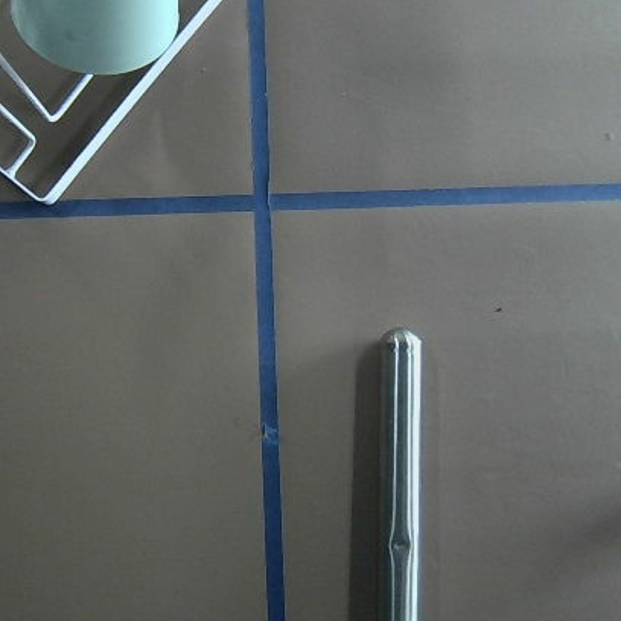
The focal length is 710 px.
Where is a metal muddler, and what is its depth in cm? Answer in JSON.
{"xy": [398, 603], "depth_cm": 38.7}
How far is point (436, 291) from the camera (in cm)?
41.1
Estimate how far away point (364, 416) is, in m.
0.41
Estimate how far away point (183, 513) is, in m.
0.40
